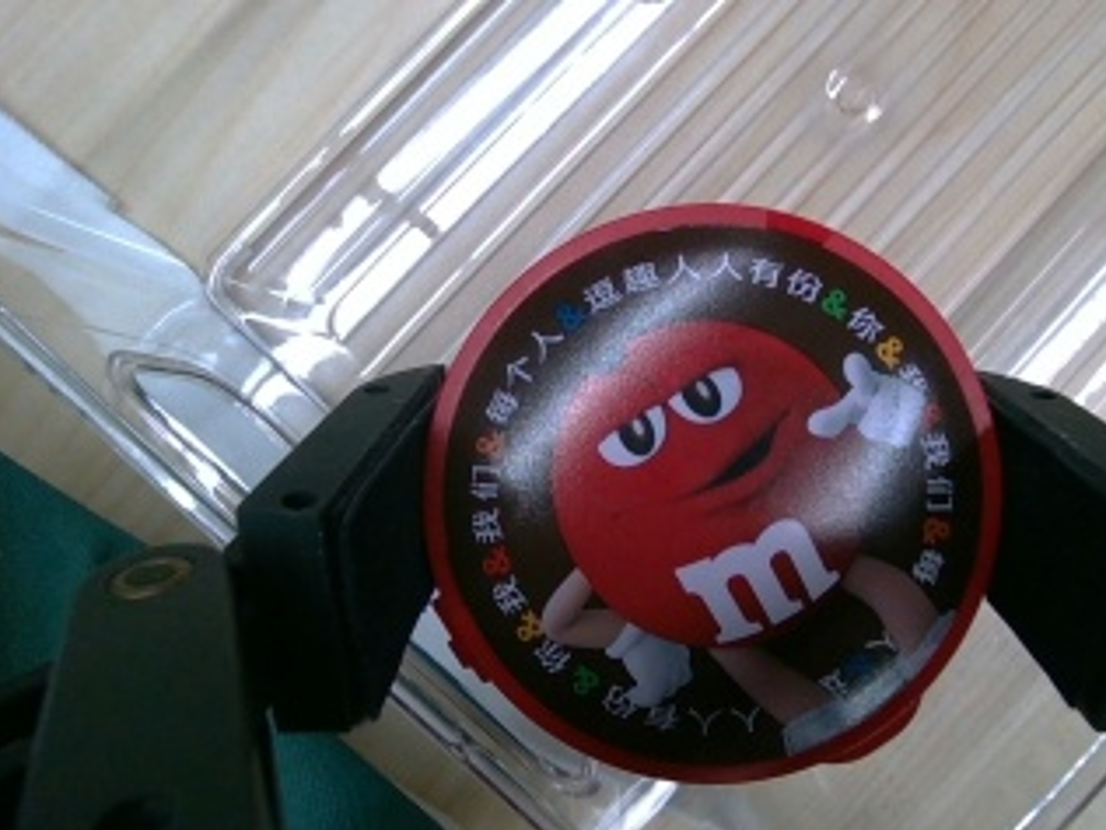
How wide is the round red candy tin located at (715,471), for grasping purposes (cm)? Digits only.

6.1

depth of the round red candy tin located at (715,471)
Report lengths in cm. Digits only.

7.7

